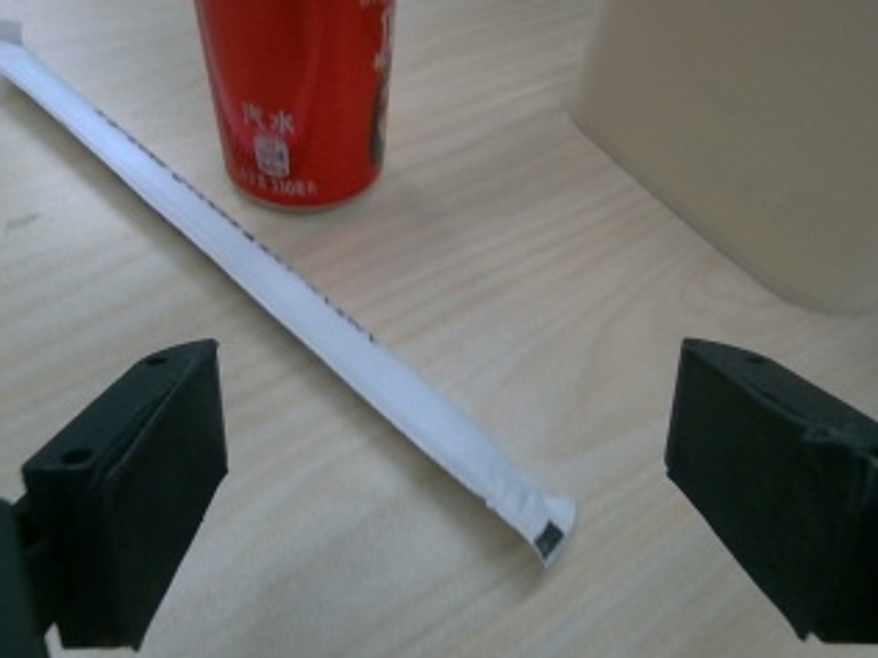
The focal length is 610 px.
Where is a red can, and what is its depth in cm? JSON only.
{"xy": [298, 51], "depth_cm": 15.8}
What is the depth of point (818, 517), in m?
0.069
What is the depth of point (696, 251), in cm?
21.2
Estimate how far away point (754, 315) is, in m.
0.197
